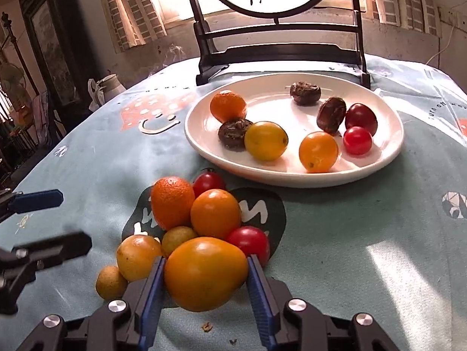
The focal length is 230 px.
Operator: Tell me whether the large orange fruit at pixel (206, 271) has to head closer to the camera or farther from the camera to reach the white plate at pixel (388, 153).
Robot: farther
Operator: In this wrist photo, which way must the white plate at pixel (388, 153) be shifted sideways to sit at the horizontal centre?
Robot: left
Operator: Given the red tomato at pixel (249, 241), is the white plate at pixel (388, 153) left or right of it in the image?
Robot: right
Operator: with the large orange fruit at pixel (206, 271) as reference, is the white plate at pixel (388, 153) up or down in the image
Robot: up
Operator: if the fingers only open to 0.06 metres, is the large orange fruit at pixel (206, 271) too wide for them?
Robot: nope
Operator: Using the red tomato at pixel (249, 241) as the anchor, which vertical direction in the image is the white plate at pixel (388, 153)? Answer up or down.
Robot: up
Operator: From the camera's view, compared with the large orange fruit at pixel (206, 271), is the white plate at pixel (388, 153) right or left?
Robot: right
